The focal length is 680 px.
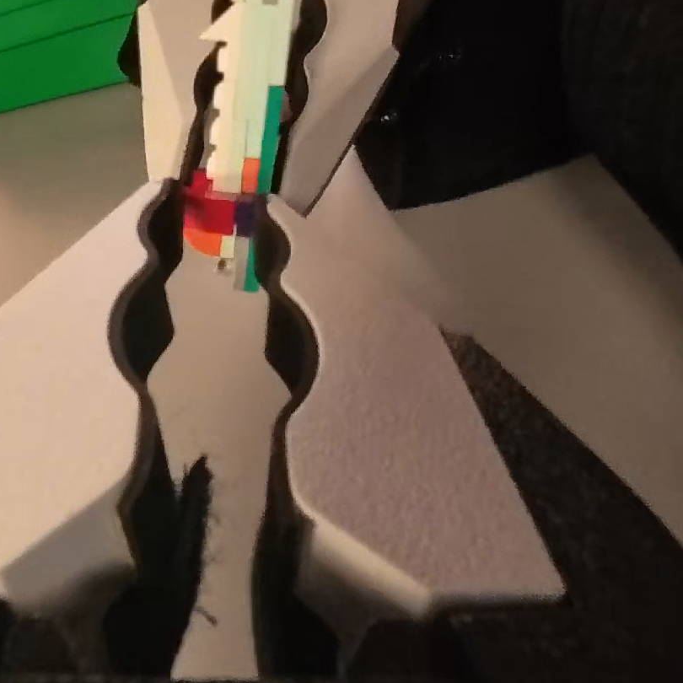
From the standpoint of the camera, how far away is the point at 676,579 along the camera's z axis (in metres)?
0.075

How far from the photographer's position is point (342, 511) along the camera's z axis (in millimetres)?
74

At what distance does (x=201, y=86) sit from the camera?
16.3 centimetres

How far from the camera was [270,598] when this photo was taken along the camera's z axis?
201 mm

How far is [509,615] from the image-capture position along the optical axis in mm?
69

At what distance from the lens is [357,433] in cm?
8.3

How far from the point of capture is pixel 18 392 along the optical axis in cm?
7.9
